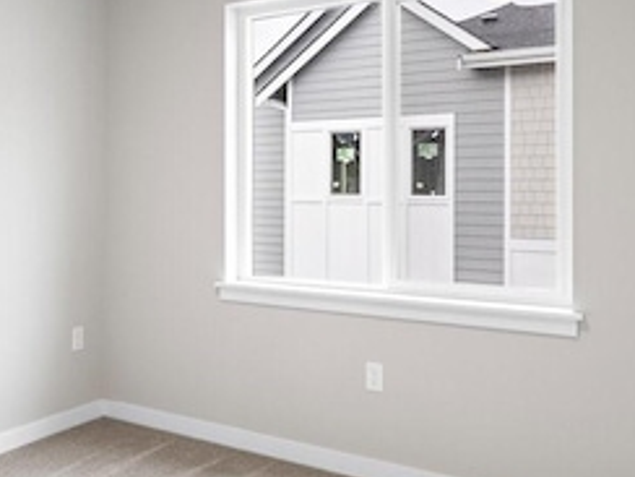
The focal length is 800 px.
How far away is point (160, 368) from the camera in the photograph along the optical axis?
4.11 metres

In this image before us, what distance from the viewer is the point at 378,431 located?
11.7 feet

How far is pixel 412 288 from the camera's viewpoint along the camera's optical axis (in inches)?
141

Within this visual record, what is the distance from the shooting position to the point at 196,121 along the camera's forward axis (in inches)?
156

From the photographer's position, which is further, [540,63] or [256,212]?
[256,212]

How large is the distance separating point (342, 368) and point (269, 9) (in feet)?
5.67

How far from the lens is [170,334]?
13.4 feet

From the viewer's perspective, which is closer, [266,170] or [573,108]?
[573,108]

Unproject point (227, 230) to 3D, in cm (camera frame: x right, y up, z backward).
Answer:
(-46, 4, -393)

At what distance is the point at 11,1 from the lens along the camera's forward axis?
358 cm

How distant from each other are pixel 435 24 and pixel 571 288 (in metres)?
1.22

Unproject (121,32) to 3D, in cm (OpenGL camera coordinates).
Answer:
(-107, 111, -415)

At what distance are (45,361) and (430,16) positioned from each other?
2.46 metres

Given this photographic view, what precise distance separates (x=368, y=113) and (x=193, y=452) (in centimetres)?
178

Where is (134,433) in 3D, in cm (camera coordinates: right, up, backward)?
(-94, -98, -401)

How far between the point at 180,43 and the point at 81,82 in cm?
57

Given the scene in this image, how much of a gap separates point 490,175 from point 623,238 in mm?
609

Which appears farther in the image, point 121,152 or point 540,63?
point 121,152

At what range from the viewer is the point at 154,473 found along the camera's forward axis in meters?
3.49

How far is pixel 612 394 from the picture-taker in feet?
10.1

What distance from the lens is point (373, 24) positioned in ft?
12.8
